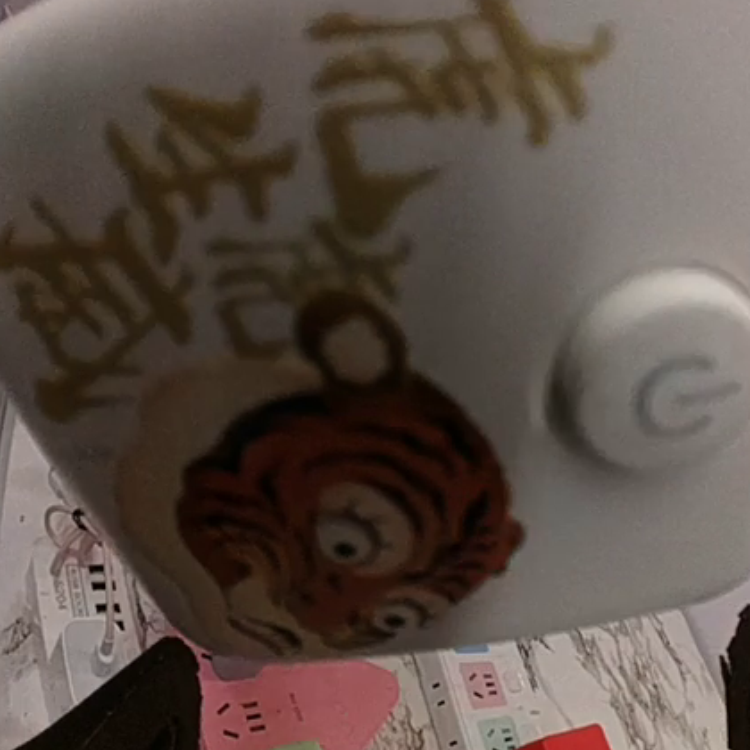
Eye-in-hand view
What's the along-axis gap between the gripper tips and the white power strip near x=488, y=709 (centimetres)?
16.8 cm
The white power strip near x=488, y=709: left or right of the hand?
Right
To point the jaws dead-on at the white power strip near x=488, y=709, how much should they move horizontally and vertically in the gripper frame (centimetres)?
2.6 cm to the right / 27.8 cm down
